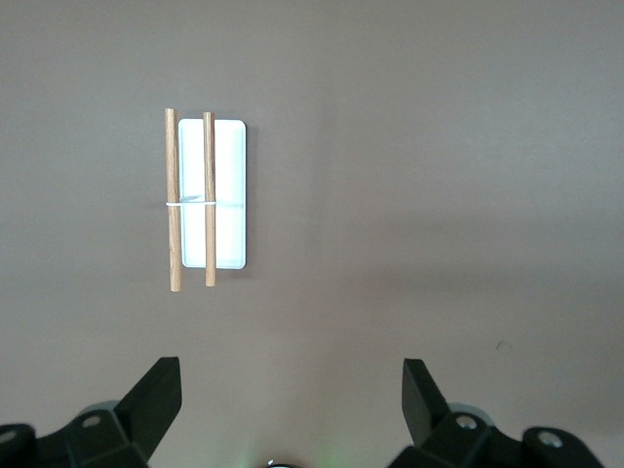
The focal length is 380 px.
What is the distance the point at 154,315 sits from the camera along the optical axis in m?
0.658

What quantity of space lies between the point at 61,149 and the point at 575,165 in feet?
2.758

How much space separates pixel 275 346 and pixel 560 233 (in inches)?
20.57

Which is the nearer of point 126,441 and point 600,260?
point 126,441

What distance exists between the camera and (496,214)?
626 millimetres

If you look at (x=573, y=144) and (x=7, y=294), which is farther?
(x=7, y=294)

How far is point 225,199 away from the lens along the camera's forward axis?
0.619m

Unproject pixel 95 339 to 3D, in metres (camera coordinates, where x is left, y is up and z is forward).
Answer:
(0.391, -0.181, 0.666)

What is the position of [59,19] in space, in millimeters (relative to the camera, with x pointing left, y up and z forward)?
(395, 339, 581)

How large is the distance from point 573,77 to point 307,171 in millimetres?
444

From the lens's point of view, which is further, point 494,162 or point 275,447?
point 275,447

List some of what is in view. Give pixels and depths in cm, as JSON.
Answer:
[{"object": "table", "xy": [292, 379], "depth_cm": 67.6}]

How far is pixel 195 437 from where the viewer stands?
69.6 centimetres

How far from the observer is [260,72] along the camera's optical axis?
592 millimetres

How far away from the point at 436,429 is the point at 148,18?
0.682m

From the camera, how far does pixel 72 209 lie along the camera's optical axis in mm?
629

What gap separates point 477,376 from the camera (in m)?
0.673

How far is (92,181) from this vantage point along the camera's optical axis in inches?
24.45
